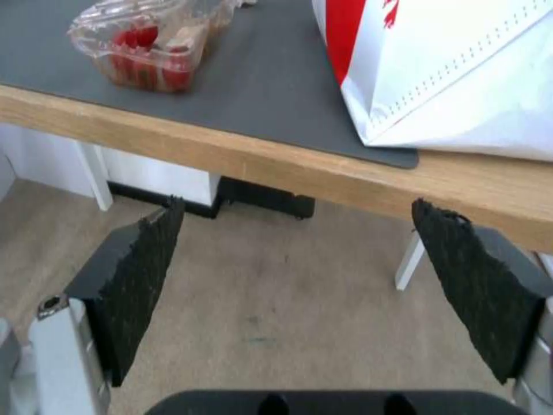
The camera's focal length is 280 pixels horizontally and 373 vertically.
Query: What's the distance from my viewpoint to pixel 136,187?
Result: Around 129.4 cm.
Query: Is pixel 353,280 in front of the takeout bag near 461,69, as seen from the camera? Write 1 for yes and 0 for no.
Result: 0
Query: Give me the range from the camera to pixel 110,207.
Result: Around 127.6 cm.
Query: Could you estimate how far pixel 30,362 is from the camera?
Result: Around 6.3 cm.
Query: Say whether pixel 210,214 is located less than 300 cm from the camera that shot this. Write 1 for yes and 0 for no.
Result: 1
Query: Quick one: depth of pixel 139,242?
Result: Around 8.9 cm.
